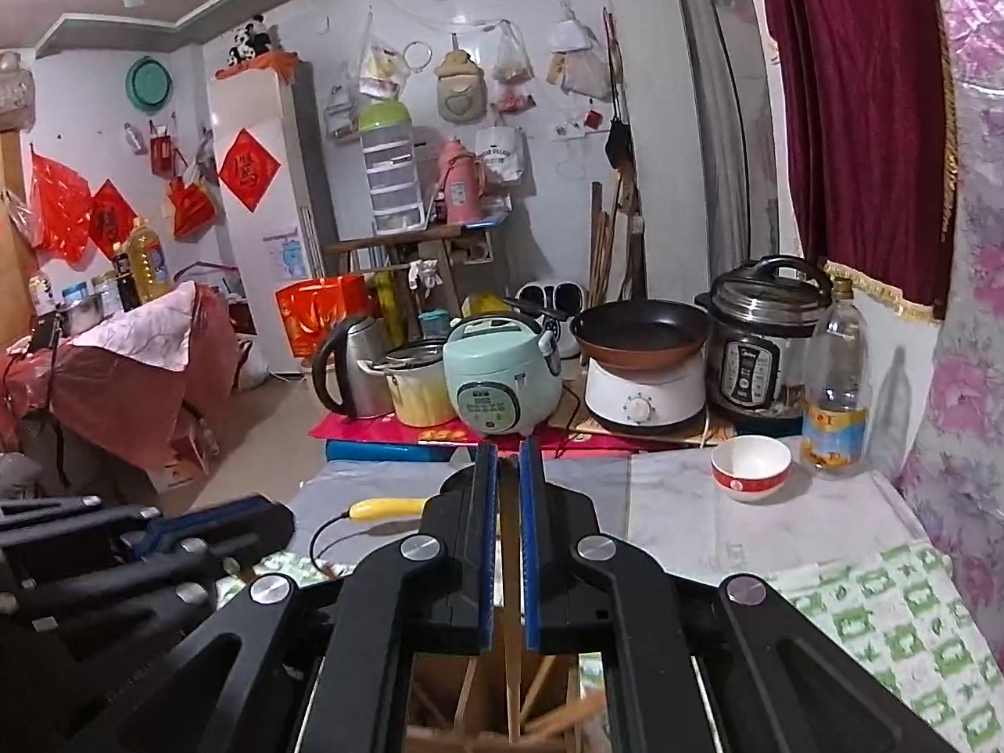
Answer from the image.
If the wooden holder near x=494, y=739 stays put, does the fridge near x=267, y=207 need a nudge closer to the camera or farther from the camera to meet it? Closer.
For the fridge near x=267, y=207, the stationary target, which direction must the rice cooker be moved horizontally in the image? Left.
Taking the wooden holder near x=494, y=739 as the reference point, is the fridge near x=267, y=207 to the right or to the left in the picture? Left.
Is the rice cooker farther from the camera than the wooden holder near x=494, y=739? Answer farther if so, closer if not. Farther.
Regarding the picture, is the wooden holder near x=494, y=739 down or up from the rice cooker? Down.
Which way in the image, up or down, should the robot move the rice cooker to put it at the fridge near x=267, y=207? Up.
